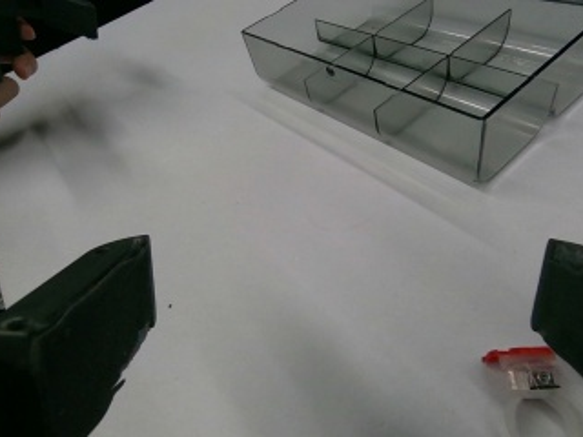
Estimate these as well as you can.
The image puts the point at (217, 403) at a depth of 15.5cm.
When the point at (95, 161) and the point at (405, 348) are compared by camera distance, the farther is the point at (95, 161).
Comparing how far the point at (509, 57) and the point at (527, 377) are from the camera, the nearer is the point at (527, 377).
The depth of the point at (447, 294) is 15.8cm.
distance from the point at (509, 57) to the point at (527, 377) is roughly 20.1cm
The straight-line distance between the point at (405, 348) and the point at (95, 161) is 25.6cm.
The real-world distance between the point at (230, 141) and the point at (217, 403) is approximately 16.6cm.
